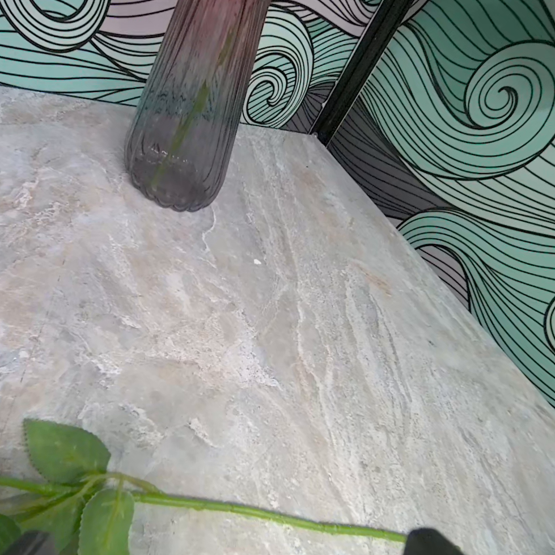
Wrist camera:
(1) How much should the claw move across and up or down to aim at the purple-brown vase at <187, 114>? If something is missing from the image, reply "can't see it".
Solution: left by 3.7 cm, up by 9.6 cm
